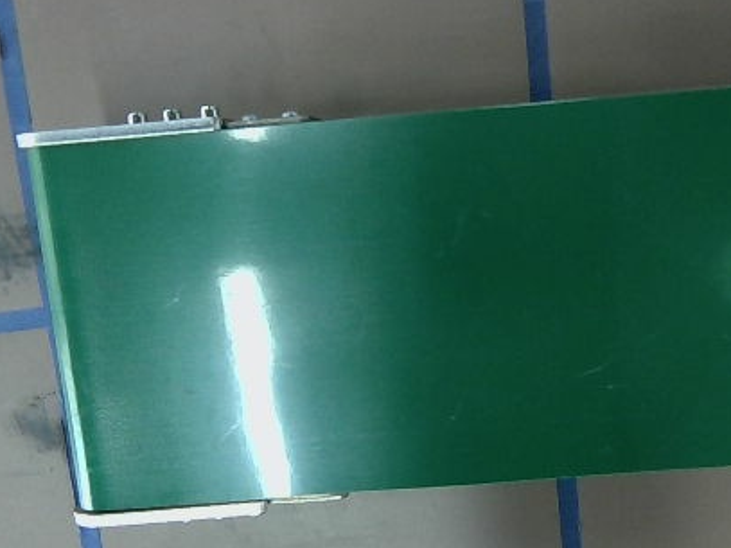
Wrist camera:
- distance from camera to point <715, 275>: 12.5 inches.
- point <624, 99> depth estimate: 12.3 inches.
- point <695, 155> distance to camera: 12.3 inches.
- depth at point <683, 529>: 15.7 inches.
